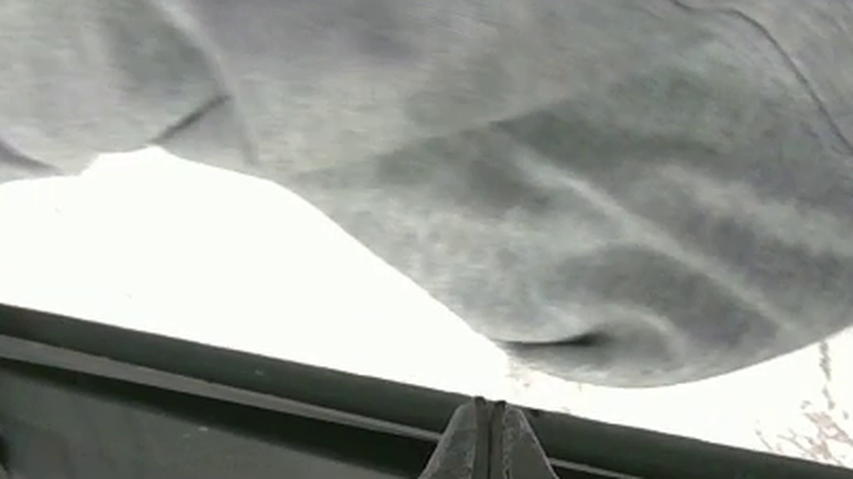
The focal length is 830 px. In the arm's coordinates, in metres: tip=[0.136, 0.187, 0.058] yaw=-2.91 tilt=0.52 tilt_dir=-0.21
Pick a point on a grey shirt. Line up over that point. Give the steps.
Grey shirt: at (667, 79)
Going straight down, the gripper lands at: (568, 319)
Offset right in the image ~ 0.011 m
Offset up in the image ~ 0.049 m
Image right, in the arm's axes = (cos(yaw), sin(yaw)) = (cos(-2.91), sin(-2.91)) = (-0.973, -0.230)
Image up, in the arm's axes = (-sin(yaw), cos(yaw)) = (0.230, -0.973)
Move = offset right * image right + offset up * image up = 0.011 * (-0.973, -0.230) + 0.049 * (0.230, -0.973) = (0.001, -0.050) m
New position = tip + move = (0.136, 0.187) + (0.001, -0.050) = (0.137, 0.137) m
Distance to move = sqrt(0.001**2 + (-0.050)**2) = 0.050 m
Lined up before the move (within 0.02 m)? 0.050 >= 0.02, so no
